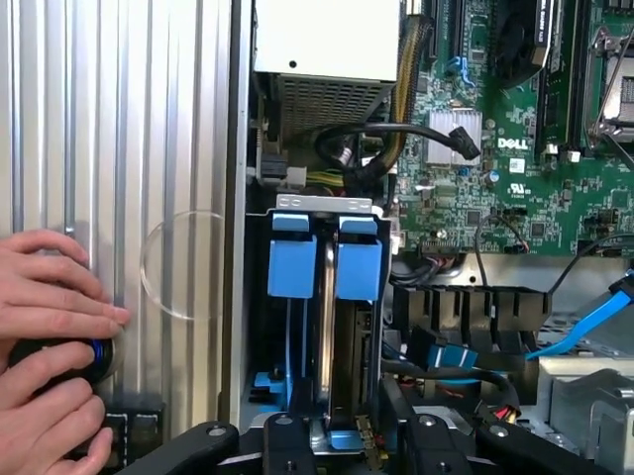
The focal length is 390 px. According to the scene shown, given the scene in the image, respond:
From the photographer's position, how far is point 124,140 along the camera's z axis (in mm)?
330

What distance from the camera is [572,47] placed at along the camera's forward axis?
0.970 feet

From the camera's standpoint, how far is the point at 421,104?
323mm

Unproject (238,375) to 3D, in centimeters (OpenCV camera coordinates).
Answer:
(-3.4, 5.8, 16.9)

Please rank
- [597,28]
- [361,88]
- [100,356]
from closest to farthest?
1. [361,88]
2. [100,356]
3. [597,28]

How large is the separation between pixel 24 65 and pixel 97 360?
251mm

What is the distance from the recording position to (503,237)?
335mm

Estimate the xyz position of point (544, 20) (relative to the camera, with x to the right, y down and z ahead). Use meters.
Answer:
(0.150, -0.146, 0.254)

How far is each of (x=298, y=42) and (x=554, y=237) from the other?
28.8 centimetres

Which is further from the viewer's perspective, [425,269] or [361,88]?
[425,269]

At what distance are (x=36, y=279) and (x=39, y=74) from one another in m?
0.178

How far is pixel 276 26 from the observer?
167 mm

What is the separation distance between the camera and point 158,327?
340 mm

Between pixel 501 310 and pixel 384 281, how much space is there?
0.382 feet

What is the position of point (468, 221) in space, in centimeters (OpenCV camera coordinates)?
(12.9, -1.8, 33.1)

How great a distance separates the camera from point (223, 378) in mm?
170

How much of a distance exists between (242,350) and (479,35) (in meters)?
0.317

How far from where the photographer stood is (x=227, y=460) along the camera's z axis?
3.48 inches

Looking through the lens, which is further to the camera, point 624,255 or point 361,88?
point 624,255

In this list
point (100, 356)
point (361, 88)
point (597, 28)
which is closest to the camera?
point (361, 88)

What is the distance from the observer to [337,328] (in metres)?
0.193

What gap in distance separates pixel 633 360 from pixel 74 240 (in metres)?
0.418

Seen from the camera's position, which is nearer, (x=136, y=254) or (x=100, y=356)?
(x=100, y=356)
